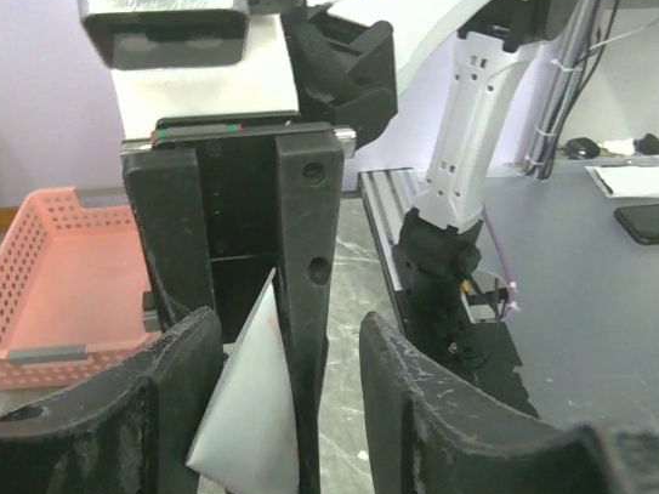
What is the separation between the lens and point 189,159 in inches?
6.09

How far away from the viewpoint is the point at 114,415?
0.073 metres

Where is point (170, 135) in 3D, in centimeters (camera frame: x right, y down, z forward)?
(-5.0, -3.5, 16.4)

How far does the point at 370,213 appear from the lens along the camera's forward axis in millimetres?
820

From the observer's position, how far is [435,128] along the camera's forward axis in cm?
85.1

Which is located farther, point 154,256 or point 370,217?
point 370,217

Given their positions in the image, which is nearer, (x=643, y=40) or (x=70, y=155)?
(x=70, y=155)

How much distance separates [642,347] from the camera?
0.634 meters

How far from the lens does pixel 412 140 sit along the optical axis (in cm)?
86.2

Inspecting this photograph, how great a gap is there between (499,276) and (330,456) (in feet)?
1.118

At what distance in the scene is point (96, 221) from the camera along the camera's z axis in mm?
762

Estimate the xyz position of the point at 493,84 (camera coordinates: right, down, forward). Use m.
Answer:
(0.147, -0.146, 0.479)

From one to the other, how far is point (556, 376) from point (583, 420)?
0.055 m

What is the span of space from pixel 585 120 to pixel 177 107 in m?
0.955

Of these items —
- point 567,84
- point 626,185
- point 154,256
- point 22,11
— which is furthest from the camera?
point 626,185

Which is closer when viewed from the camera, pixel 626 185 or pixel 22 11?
pixel 22 11

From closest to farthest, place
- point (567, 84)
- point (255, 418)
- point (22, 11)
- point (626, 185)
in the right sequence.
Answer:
point (255, 418) → point (22, 11) → point (567, 84) → point (626, 185)

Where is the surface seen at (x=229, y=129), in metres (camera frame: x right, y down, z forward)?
(-0.032, -0.038, 0.169)

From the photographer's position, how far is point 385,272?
2.381 ft

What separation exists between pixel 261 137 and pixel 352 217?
64.9cm

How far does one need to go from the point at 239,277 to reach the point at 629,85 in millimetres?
957

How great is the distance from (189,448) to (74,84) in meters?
0.737

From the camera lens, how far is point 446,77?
789 millimetres
